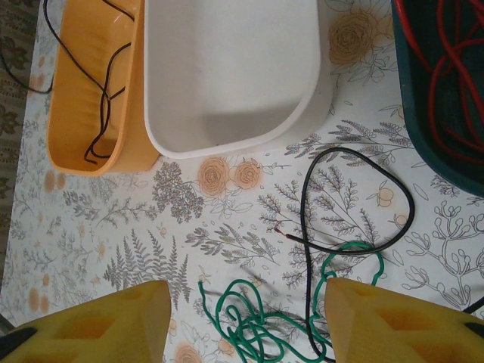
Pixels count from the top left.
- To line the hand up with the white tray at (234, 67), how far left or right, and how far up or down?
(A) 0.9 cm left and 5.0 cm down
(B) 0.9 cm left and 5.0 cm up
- (B) 0.9 cm left and 5.0 cm up
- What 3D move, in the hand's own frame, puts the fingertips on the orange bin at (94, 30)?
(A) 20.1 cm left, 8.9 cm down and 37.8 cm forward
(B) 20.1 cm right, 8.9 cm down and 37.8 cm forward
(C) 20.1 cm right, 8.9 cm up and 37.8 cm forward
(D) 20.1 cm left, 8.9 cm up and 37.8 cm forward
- (D) 20.1 cm left, 8.9 cm up and 37.8 cm forward
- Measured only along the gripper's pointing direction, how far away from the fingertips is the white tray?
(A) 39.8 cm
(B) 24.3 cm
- (B) 24.3 cm
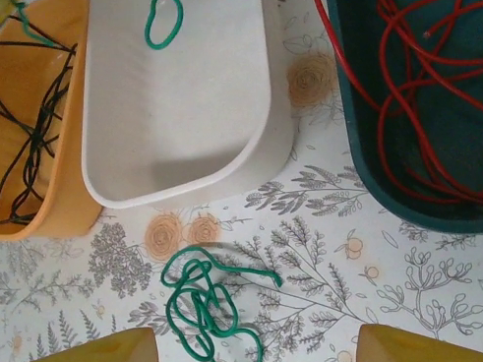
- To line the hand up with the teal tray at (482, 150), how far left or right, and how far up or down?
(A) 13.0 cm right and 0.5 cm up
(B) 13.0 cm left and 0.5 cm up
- (A) 13.0 cm right and 0.5 cm up
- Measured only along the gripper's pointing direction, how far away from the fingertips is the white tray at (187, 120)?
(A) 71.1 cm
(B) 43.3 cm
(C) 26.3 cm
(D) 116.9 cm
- (C) 26.3 cm
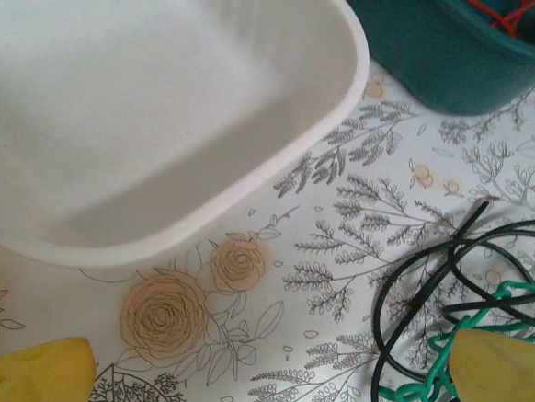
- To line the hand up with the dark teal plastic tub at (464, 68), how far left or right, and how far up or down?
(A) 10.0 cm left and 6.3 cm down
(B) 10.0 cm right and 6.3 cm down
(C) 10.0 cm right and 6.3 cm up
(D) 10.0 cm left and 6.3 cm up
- (C) 10.0 cm right and 6.3 cm up
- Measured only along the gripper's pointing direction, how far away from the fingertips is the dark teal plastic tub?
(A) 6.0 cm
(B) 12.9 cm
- (B) 12.9 cm
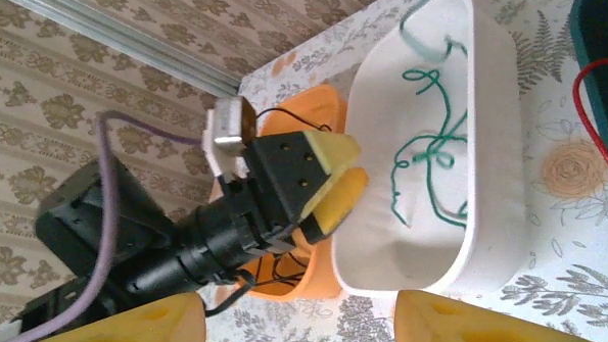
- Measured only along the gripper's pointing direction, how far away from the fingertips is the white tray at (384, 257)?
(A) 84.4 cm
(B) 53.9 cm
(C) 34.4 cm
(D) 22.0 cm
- (D) 22.0 cm
